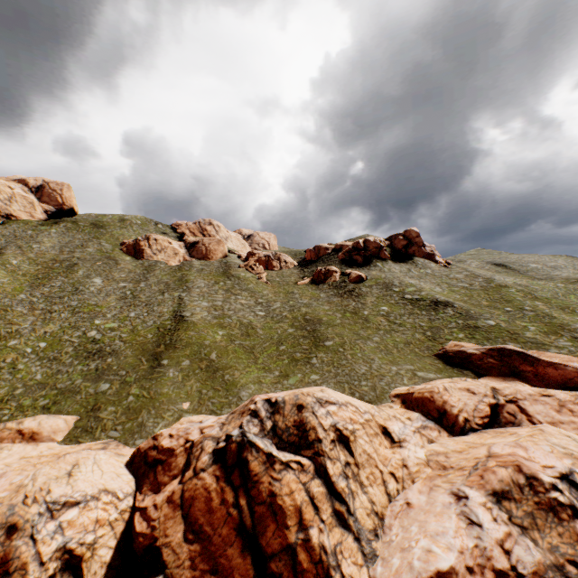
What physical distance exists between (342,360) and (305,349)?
18.0 ft

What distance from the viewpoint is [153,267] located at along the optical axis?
209ft

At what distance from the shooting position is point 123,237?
77062 mm

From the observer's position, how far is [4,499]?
15211mm

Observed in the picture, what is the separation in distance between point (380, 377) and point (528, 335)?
71.7ft

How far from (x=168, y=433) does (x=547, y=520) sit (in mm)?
22022

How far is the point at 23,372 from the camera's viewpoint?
34.3m

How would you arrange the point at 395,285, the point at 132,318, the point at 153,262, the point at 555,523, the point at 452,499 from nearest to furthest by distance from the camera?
the point at 555,523 → the point at 452,499 → the point at 132,318 → the point at 395,285 → the point at 153,262

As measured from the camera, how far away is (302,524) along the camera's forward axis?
50.3ft

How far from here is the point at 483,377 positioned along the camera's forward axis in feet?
103

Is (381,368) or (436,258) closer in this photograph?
(381,368)

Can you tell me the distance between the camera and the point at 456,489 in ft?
54.8

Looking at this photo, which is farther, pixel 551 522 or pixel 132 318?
pixel 132 318

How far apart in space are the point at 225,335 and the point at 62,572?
27920mm

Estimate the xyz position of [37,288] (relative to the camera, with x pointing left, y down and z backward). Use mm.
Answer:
(43271, -78, -49719)

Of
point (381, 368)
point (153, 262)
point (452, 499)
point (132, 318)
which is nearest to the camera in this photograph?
point (452, 499)

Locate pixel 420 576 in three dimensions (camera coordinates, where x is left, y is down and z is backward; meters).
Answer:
(-5.67, 12.41, -12.47)

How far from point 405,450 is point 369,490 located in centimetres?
481

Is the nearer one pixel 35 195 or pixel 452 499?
pixel 452 499

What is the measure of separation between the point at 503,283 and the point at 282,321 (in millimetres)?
41901

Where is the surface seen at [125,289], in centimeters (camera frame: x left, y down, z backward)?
(3055, 8, -5416)

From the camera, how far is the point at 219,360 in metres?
35.9

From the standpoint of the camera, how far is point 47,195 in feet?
259
